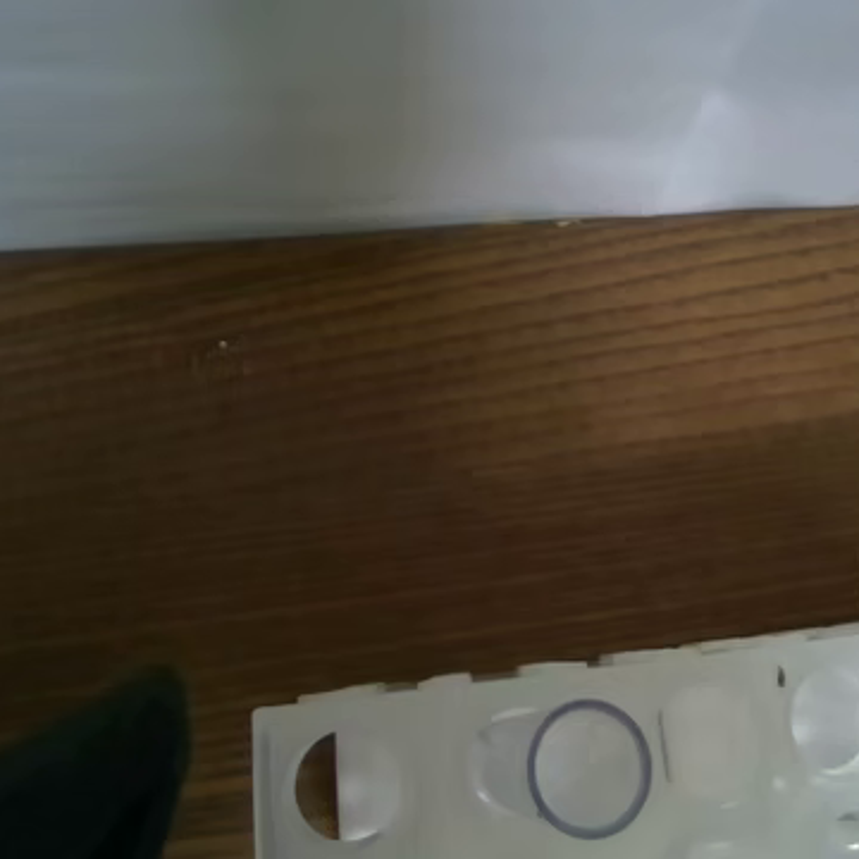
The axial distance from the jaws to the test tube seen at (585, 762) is 2 centimeters.
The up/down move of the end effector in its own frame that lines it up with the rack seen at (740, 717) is 3 centimeters down.
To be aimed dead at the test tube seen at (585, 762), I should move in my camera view down.
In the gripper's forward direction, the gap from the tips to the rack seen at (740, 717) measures 3 centimeters.
